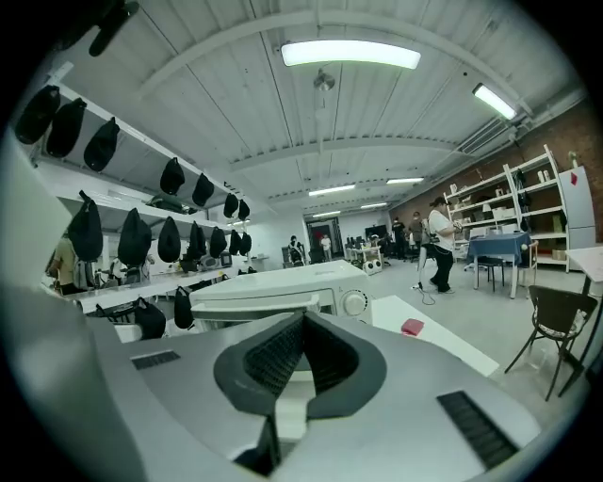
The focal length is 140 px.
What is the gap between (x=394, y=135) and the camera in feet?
6.629

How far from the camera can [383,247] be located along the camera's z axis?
4558 mm

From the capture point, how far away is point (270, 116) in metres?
1.513

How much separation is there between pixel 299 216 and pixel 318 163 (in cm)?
215.7

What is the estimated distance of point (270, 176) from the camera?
3.106m

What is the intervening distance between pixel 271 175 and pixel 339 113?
1959mm

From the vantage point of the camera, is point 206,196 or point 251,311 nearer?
point 251,311

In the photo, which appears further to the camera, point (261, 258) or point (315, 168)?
point (261, 258)

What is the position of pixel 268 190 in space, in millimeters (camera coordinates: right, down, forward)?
(-1024, -1464, 3834)

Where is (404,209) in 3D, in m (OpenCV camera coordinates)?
(3.656, -1.193, 4.487)

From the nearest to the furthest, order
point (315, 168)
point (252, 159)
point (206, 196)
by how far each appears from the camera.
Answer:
point (206, 196) → point (252, 159) → point (315, 168)

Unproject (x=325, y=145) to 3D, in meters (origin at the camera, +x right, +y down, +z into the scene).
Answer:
(0.373, -1.693, 2.191)

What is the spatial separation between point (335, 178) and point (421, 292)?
3.359 m

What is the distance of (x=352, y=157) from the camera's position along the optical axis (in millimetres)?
2752

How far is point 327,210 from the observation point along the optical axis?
4.767 m

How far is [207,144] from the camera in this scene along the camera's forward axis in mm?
1656

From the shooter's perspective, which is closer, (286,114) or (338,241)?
(286,114)

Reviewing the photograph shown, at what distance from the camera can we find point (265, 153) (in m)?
2.262

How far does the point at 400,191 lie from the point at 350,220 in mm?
2022

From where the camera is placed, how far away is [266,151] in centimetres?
222.3

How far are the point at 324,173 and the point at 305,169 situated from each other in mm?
560

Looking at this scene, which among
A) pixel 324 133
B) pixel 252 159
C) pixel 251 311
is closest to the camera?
pixel 251 311

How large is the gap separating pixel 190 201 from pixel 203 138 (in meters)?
1.044
